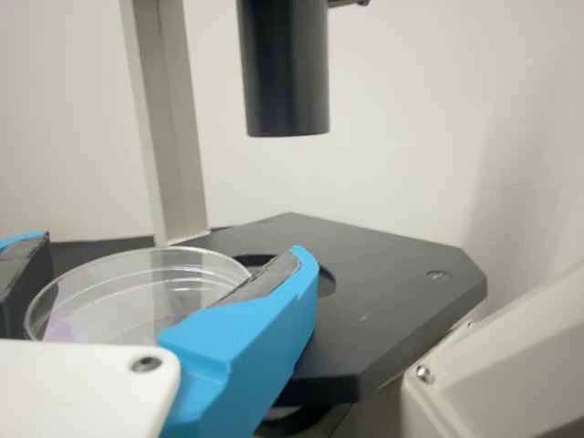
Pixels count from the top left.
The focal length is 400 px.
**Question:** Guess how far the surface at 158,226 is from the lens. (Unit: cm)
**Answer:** roughly 33.7cm

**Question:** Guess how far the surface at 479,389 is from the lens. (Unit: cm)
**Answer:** roughly 13.3cm

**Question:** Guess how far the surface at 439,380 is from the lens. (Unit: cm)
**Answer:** roughly 14.3cm

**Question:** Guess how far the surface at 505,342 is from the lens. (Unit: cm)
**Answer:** roughly 12.9cm

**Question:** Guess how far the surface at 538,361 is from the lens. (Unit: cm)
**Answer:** roughly 12.0cm

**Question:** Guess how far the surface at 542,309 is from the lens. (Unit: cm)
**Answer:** roughly 12.3cm

